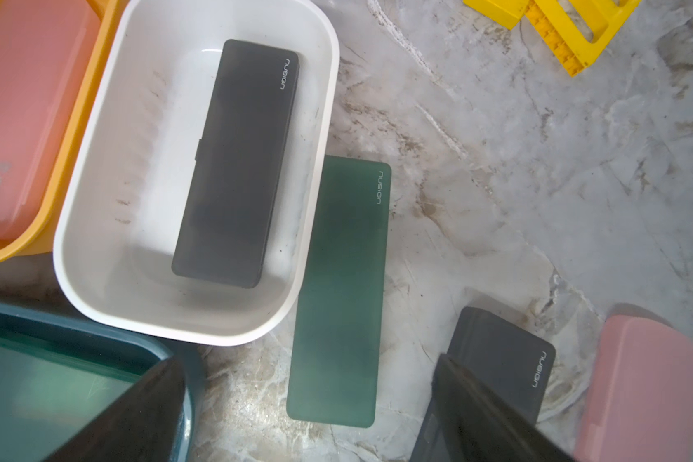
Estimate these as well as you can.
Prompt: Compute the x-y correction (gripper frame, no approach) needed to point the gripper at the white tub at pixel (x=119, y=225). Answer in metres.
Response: 0.158 m to the left and 0.021 m down

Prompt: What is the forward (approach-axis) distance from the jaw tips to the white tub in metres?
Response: 0.136 m

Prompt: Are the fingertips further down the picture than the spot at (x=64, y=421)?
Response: no

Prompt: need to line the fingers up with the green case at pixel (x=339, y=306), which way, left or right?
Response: right

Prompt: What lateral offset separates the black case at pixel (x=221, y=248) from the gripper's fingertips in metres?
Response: 0.072 m to the left

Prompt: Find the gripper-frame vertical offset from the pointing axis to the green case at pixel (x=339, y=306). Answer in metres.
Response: 0.071 m down

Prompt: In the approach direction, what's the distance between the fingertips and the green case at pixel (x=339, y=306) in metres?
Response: 0.105 m

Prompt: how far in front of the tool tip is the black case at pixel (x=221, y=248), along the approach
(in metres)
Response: 0.122 m

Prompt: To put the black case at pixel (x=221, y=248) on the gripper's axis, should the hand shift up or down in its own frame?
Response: down

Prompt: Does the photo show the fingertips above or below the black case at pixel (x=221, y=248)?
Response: below

